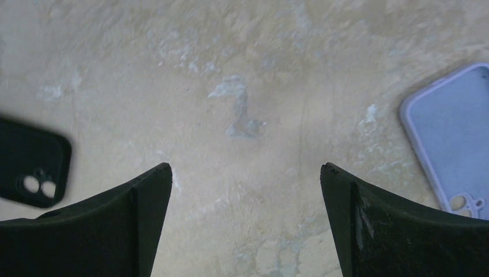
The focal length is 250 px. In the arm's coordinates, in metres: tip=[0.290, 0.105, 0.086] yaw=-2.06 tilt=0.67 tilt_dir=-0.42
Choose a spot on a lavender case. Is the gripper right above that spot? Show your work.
Lavender case: pixel (456, 132)
Going straight down, the gripper lands at: (252, 140)
Gap right in the image: about 0.177 m
Gap up in the image: about 0.007 m
Image right, in the arm's axes = (cos(yaw), sin(yaw)) = (cos(-2.06), sin(-2.06)) = (-0.470, -0.883)
Image up, in the arm's axes = (-sin(yaw), cos(yaw)) = (0.883, -0.470)
Move = gap right * image right + gap up * image up = 0.177 * (-0.470, -0.883) + 0.007 * (0.883, -0.470) = (-0.077, -0.160) m
Target = tip + move = (0.290, 0.105) + (-0.077, -0.160) = (0.213, -0.055) m
Distance to move = sqrt((-0.077)^2 + (-0.160)^2) = 0.178 m
Lined up (within 0.02 m)? 0.178 >= 0.02, so no
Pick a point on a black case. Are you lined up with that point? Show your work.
Black case: pixel (31, 170)
Going straight down, the gripper lands at: (252, 140)
Gap right in the image: about -0.208 m
Gap up in the image: about -0.028 m
Image right, in the arm's axes = (cos(yaw), sin(yaw)) = (cos(-2.06), sin(-2.06)) = (-0.470, -0.883)
Image up, in the arm's axes = (-sin(yaw), cos(yaw)) = (0.883, -0.470)
Move = gap right * image right + gap up * image up = -0.208 * (-0.470, -0.883) + (-0.028) * (0.883, -0.470) = (0.073, 0.197) m
Target = tip + move = (0.290, 0.105) + (0.073, 0.197) = (0.363, 0.302) m
Distance to move = sqrt(0.073^2 + 0.197^2) = 0.210 m
Lined up (within 0.02 m)? 0.210 >= 0.02, so no
